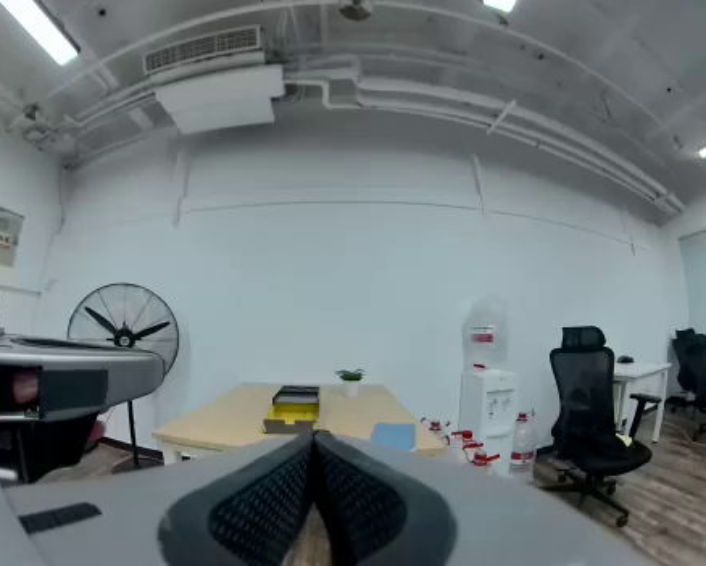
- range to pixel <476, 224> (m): 1.92
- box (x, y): <295, 408>
